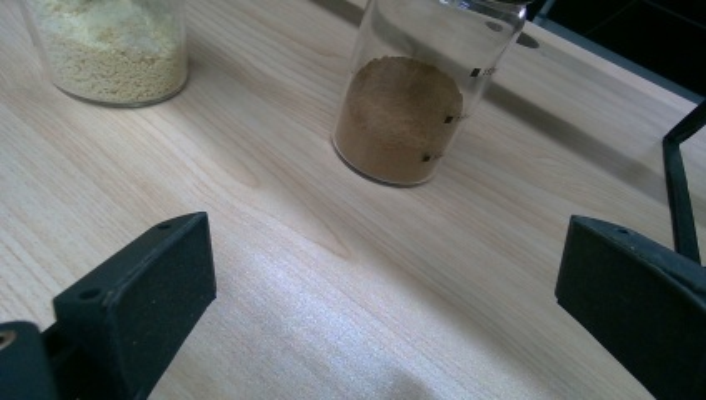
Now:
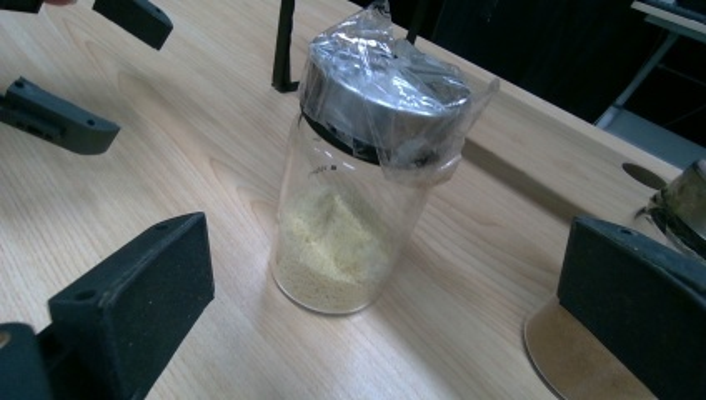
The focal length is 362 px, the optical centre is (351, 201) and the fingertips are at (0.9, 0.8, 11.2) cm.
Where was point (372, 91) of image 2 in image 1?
out of view
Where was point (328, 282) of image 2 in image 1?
[82, 49]
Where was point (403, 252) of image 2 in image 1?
[211, 60]
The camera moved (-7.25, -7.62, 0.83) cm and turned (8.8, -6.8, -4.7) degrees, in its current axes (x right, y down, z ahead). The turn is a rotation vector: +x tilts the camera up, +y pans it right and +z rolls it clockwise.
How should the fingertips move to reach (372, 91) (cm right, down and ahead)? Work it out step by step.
In image 1: out of view, so can't triangulate
Depth: about 10.1 cm
Right of the camera = (x - centre x) * depth / focal length = (372 - 351) * 10.1 / 362 = 0.6 cm
Down from the camera = (y - centre y) * depth / focal length = (91 - 201) * 10.1 / 362 = -3.1 cm
Offset = (right, down, depth) - fingertips = (0.6, -3.1, 10.1) - (0.9, 0.8, 11.2) = (-0.3, -3.9, -1.1) cm
Would the fingertips close on that exact spot? no
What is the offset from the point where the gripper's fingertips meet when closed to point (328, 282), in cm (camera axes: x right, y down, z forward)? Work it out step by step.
In image 1: (82, 49)
Lens distortion: small
With the camera's turn undone = (82, 49) rotated by (-8.8, 6.8, 4.7) degrees = (164, 102)
Parallax in y = 102 - 282 = -180 px
Pixels from centre = 102 - 201 = -99 px
Depth = (focal length * move down - pixels from centre * move ahead) / parallax = (362 * (-7.62) - (-99) * 0.83) / (-180) = (-2758.44 - (-82.17)) / (-180) = -2676.27 / (-180) = 14.9 cm
Right of the camera = (x - centre x) * depth / focal length = (328 - 351) * 14.9 / 362 = -0.9 cm
Down from the camera = (y - centre y) * depth / focal length = (282 - 201) * 14.9 / 362 = 3.3 cm
Offset = (right, down, depth) - fingertips = (-0.9, 3.3, 14.9) - (0.9, 0.8, 11.2) = (-1.8, 2.5, 3.7) cm
Would the fingertips close on that exact spot? no
